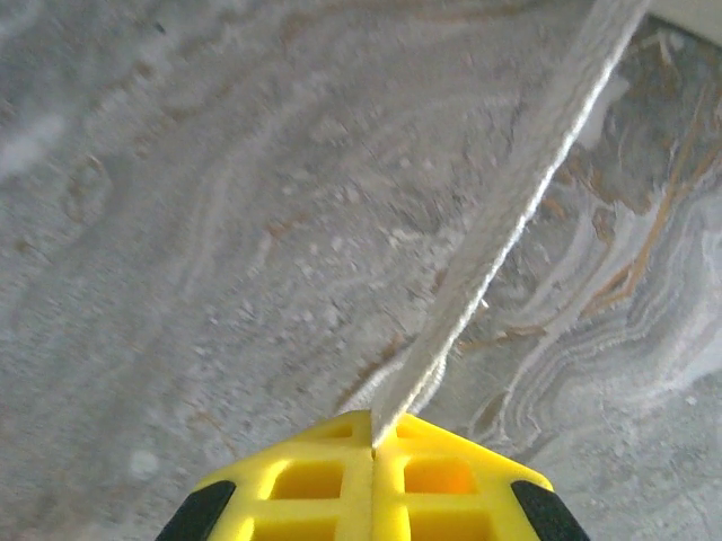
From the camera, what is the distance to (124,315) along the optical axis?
0.15 meters

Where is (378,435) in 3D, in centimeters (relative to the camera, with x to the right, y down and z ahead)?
(0.2, 2.8, 7.6)

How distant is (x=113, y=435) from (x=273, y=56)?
136mm

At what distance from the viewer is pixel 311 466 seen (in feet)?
0.23

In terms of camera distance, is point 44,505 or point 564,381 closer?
point 564,381

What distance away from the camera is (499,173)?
130 millimetres

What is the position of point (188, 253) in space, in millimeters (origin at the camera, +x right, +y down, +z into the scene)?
(-58, -6, 143)

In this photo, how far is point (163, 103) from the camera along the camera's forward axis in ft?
0.47

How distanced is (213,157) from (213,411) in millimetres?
83

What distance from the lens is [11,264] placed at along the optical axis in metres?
0.15

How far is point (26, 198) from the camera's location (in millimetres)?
150

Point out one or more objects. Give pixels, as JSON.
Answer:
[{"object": "lace", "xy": [519, 202]}]

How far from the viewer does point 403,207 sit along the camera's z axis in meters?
0.13

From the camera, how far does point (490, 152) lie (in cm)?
13.0

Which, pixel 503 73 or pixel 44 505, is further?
pixel 44 505

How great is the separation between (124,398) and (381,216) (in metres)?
0.11

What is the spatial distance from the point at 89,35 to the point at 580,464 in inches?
8.13

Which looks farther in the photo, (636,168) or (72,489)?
(72,489)
